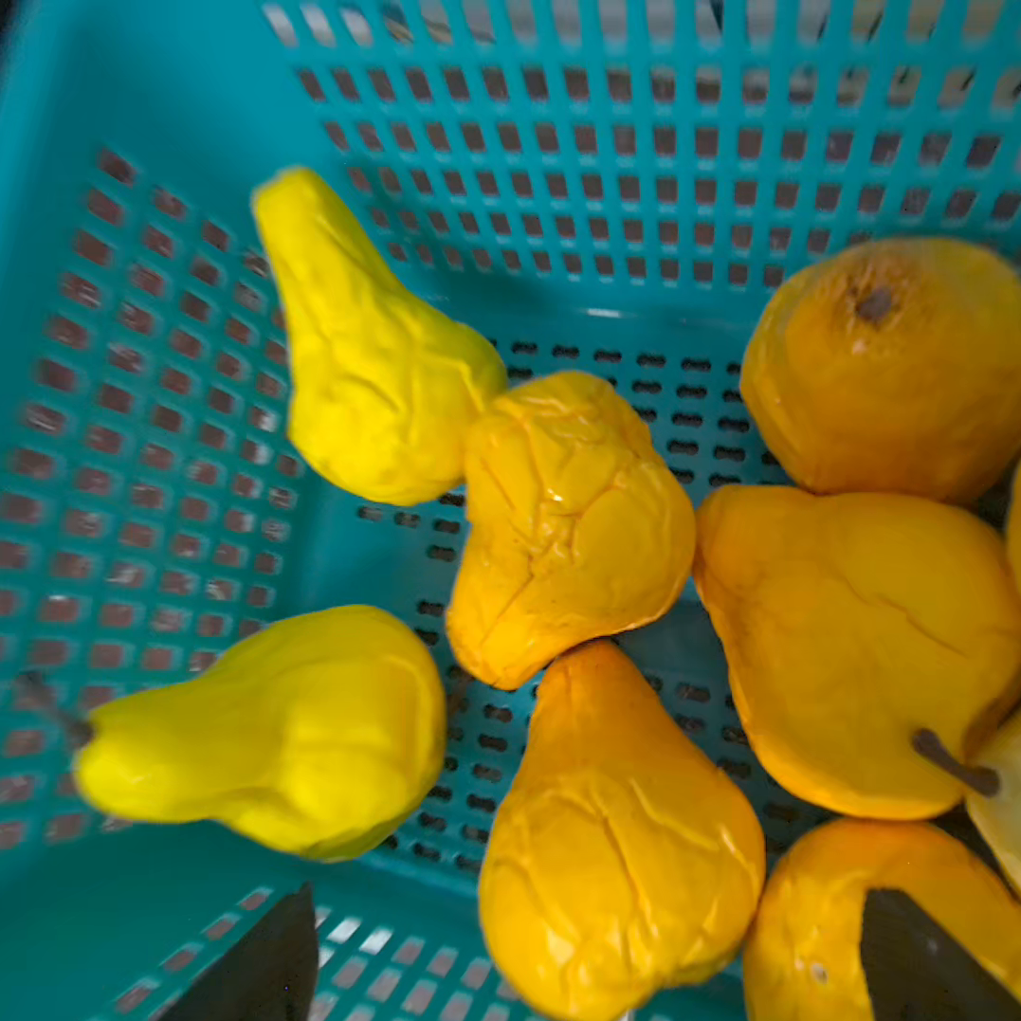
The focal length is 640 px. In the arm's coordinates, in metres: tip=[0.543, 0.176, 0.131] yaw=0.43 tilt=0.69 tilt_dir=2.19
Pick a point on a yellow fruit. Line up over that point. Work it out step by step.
Yellow fruit: pixel (625, 866)
Spot straight below the gripper: (621, 861)
Offset right in the image ~ 0.001 m
Offset up in the image ~ -0.002 m
Image right, in the arm's axes = (cos(yaw), sin(yaw)) = (cos(0.43), sin(0.43)) = (0.909, 0.417)
Image up, in the arm's axes = (-sin(yaw), cos(yaw)) = (-0.417, 0.909)
Move = offset right * image right + offset up * image up = 0.001 * (0.909, 0.417) + (-0.002) * (-0.417, 0.909) = (0.002, -0.001) m
New position = tip + move = (0.543, 0.176) + (0.002, -0.001) = (0.545, 0.175) m
Length of the move = sqrt(0.002**2 + (-0.001)**2) = 0.002 m
Lined up already (within 0.02 m)? 0.002 < 0.02, so yes
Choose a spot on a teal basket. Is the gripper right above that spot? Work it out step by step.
Teal basket: pixel (593, 168)
Spot straight below the gripper: (621, 861)
Offset right in the image ~ -0.006 m
Offset up in the image ~ 0.162 m
Image right, in the arm's axes = (cos(yaw), sin(yaw)) = (cos(0.43), sin(0.43)) = (0.909, 0.417)
Image up, in the arm's axes = (-sin(yaw), cos(yaw)) = (-0.417, 0.909)
Move = offset right * image right + offset up * image up = -0.006 * (0.909, 0.417) + 0.162 * (-0.417, 0.909) = (-0.073, 0.145) m
New position = tip + move = (0.543, 0.176) + (-0.073, 0.145) = (0.470, 0.321) m
Length of the move = sqrt((-0.073)**2 + 0.145**2) = 0.162 m
Lined up (within 0.02 m)? 0.162 >= 0.02, so no
